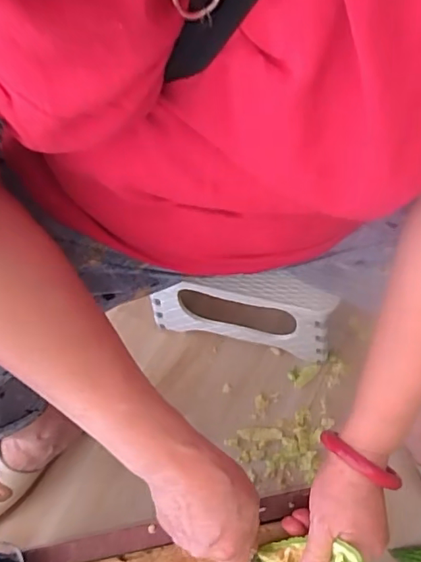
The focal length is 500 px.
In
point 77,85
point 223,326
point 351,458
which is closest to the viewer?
point 77,85

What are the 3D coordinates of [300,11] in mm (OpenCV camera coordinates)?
(37, -99, 215)

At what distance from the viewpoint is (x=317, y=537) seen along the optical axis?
0.340m

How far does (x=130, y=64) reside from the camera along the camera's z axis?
0.231 metres

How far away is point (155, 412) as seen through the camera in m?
0.342

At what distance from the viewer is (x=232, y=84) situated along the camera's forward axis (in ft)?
0.824

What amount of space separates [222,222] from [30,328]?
136 mm

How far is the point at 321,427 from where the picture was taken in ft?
2.097

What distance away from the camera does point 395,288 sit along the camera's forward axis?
0.350 meters

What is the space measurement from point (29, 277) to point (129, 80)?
14.1 cm

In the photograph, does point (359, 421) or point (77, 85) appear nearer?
point (77, 85)

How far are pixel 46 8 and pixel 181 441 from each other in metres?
0.243

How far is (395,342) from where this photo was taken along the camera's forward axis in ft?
1.129

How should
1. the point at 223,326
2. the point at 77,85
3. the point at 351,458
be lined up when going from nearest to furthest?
the point at 77,85 → the point at 351,458 → the point at 223,326

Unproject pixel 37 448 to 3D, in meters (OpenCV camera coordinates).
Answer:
(-0.199, 0.200, 0.603)

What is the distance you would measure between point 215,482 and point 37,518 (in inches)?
16.41

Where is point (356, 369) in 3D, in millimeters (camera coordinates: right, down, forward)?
(200, 122, 658)

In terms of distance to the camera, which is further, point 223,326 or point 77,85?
point 223,326

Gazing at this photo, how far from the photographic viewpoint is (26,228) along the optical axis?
0.340m

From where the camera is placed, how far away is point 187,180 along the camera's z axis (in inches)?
12.65

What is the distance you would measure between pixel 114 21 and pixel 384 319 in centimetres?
24.0

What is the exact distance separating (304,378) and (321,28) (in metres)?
0.519
